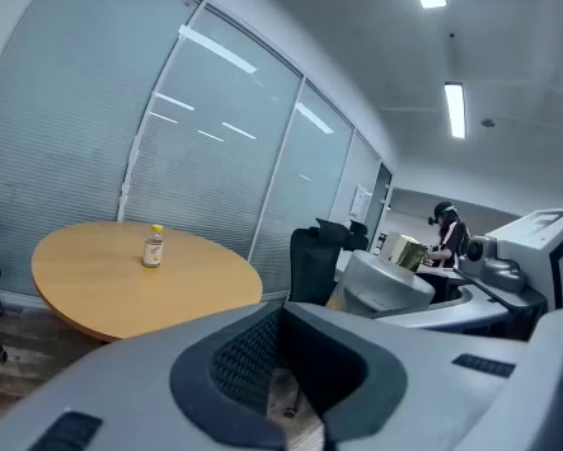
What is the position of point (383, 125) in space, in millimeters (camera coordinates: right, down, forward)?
(1750, -1700, 2800)

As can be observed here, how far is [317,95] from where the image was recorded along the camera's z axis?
5.726ft

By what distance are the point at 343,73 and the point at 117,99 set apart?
2.366 metres

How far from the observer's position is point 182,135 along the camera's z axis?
1.128 metres

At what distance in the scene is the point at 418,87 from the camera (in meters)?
2.056

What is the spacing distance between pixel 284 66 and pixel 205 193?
1.330m

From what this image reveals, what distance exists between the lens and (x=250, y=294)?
781mm

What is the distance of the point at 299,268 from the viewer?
1.129 m

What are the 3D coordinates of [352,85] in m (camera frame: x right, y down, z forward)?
(0.938, -1.817, 2.054)

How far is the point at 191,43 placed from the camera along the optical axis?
2.984ft

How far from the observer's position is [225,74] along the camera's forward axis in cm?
114.3

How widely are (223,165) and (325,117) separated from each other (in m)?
1.317

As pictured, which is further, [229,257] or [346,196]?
[346,196]

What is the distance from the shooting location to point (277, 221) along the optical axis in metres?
1.918

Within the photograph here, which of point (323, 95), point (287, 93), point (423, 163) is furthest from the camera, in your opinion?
point (423, 163)

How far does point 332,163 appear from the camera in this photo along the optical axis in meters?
2.205

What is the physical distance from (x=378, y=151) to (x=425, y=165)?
1.396 meters

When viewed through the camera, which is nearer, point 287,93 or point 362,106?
point 287,93

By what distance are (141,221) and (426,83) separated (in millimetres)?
3696

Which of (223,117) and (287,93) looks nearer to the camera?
(223,117)

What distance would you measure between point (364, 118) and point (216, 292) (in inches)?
112.83

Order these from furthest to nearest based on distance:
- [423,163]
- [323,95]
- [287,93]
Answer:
1. [423,163]
2. [323,95]
3. [287,93]

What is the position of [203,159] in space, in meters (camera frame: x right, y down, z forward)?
(-0.562, -0.474, 1.281)
